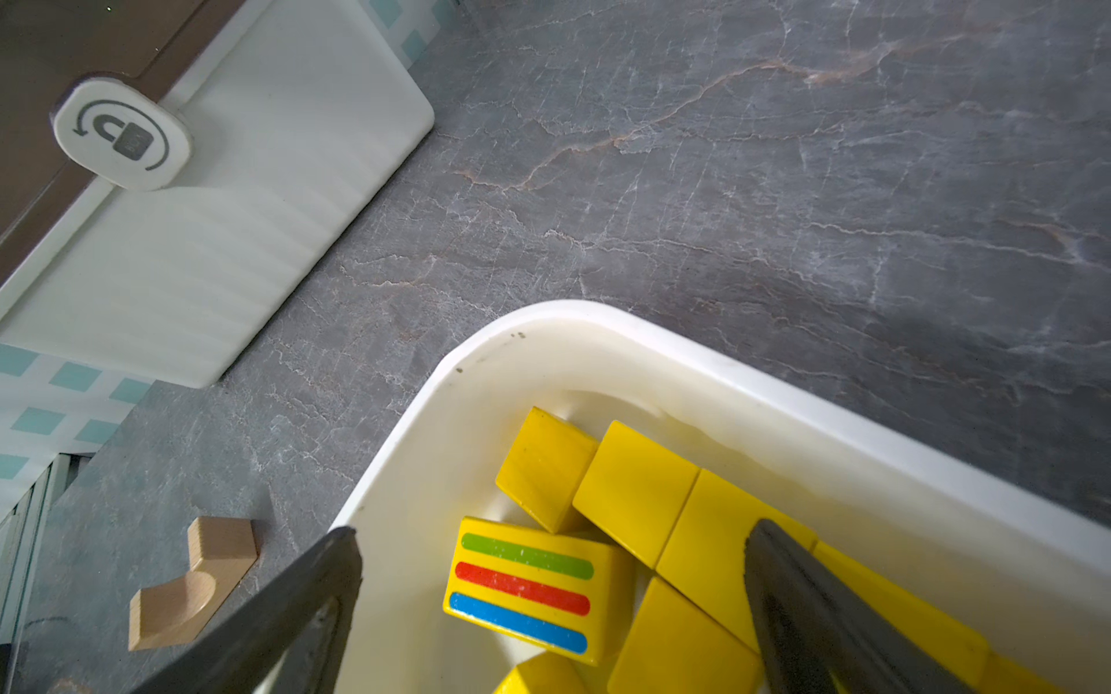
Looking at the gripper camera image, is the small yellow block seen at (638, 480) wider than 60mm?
no
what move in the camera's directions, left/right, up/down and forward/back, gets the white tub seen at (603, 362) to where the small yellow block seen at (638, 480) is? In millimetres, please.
right 10mm, down 35mm, back 4mm
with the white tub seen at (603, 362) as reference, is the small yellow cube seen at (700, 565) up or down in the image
down
